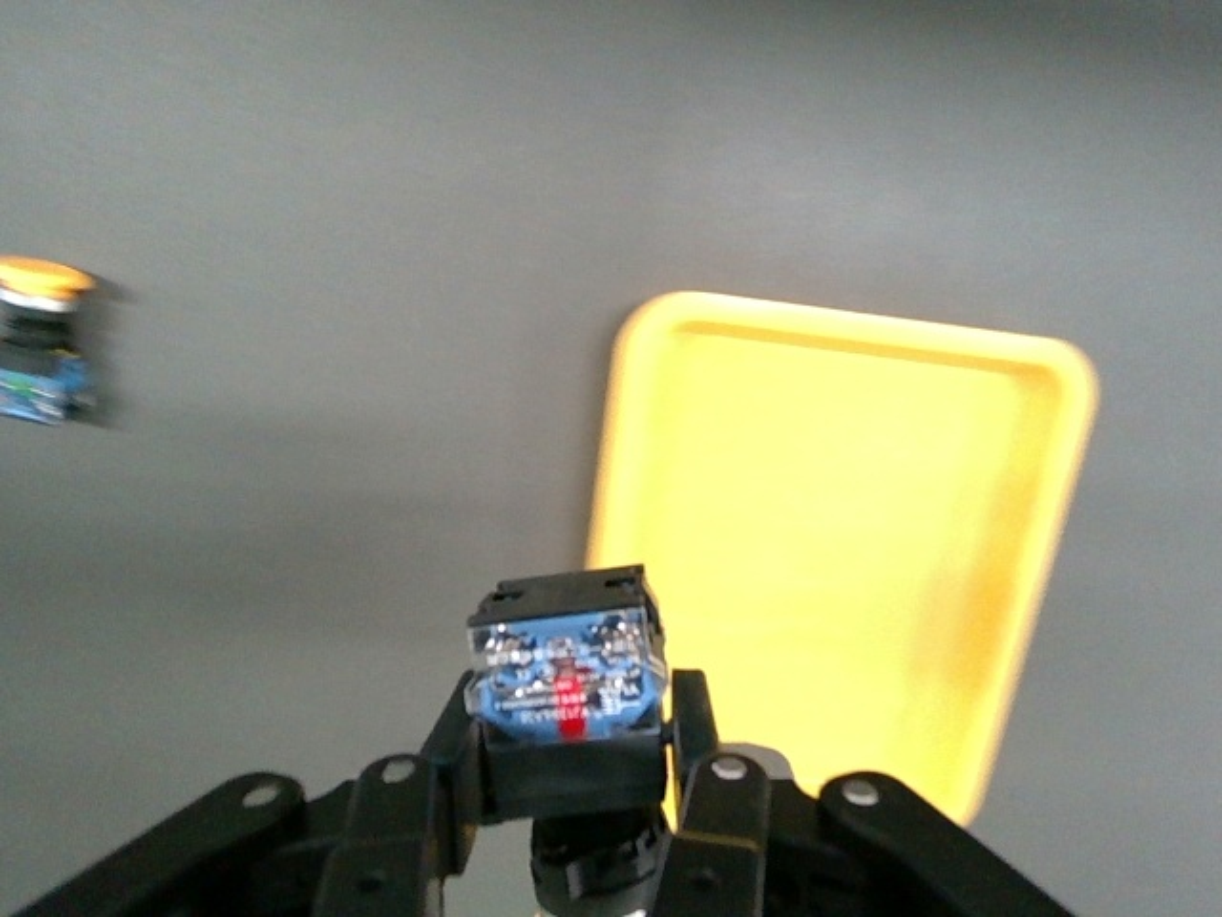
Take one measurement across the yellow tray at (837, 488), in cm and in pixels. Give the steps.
Real size: about 27.1 cm
Edge pixels: (595, 497), (1042, 588)
Size in the image = sqrt((1042 - 595)^2 + (588 - 497)^2) = 456 px
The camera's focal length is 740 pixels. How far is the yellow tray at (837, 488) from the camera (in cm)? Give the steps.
Depth = focal length * real size / size in the image = 740 * 27.1 / 456 = 44.0 cm
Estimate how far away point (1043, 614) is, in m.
0.473
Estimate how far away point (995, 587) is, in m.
0.446
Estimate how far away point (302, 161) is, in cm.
37.6
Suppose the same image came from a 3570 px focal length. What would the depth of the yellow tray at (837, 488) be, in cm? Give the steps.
Depth = focal length * real size / size in the image = 3570 * 27.1 / 456 = 212.2 cm
